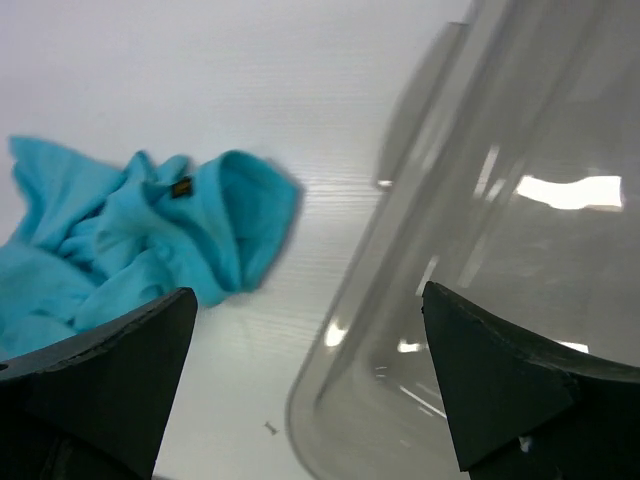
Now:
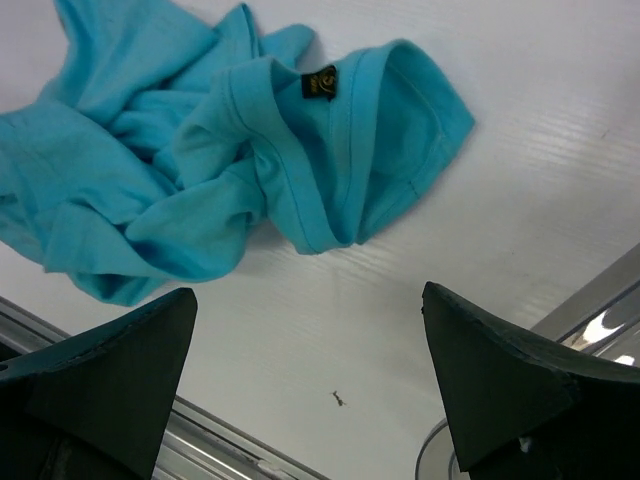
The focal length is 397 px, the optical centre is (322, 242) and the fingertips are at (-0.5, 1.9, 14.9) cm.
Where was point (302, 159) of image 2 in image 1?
[185, 239]
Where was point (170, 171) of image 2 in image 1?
[104, 273]
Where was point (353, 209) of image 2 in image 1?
[232, 266]
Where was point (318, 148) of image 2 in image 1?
[196, 230]
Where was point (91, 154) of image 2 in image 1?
[42, 273]
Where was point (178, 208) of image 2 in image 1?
[106, 294]
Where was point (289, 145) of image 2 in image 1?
[173, 232]
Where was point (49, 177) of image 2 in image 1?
[12, 299]
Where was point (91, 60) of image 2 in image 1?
[41, 210]
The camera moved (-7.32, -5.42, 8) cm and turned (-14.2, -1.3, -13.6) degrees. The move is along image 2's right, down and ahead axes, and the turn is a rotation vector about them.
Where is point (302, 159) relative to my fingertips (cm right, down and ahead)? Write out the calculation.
Same point in image 1: (185, 239)
Lens distortion: small
With the camera's turn undone = (185, 239) rotated by (14.2, 1.3, 13.6) degrees = (206, 107)
Shift in x = 206 - 302 = -96 px
Pixels from centre = 206 - 322 = -116 px
Depth = (focal length * move right - pixels from centre * move ahead) / shift = (397 * (-7.32) - (-116) * 8) / (-96) = (-2906.04 - (-928)) / (-96) = -1978.04 / (-96) = 20.6 cm
Right of the camera = (x - centre x) * depth / focal length = (302 - 322) * 20.6 / 397 = -1.0 cm
Down from the camera = (y - centre y) * depth / focal length = (159 - 242) * 20.6 / 397 = -4.3 cm
Offset = (right, down, depth) - fingertips = (-1.0, -4.3, 20.6) - (-0.5, 1.9, 14.9) = (-0.5, -6.2, 5.7) cm
Between the fingers? no
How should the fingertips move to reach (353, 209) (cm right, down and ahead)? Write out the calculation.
Same point in image 1: (232, 266)
Lens distortion: small
With the camera's turn undone = (232, 266) rotated by (14.2, 1.3, 13.6) degrees = (248, 146)
Shift in x = 248 - 353 = -105 px
Pixels from centre = 248 - 322 = -74 px
Depth = (focal length * move right - pixels from centre * move ahead) / shift = (397 * (-7.32) - (-74) * 8) / (-105) = (-2906.04 - (-592)) / (-105) = -2314.04 / (-105) = 22.0 cm
Right of the camera = (x - centre x) * depth / focal length = (353 - 322) * 22.0 / 397 = 1.7 cm
Down from the camera = (y - centre y) * depth / focal length = (209 - 242) * 22.0 / 397 = -1.8 cm
Offset = (right, down, depth) - fingertips = (1.7, -1.8, 22.0) - (-0.5, 1.9, 14.9) = (2.2, -3.7, 7.1) cm
Between the fingers? no
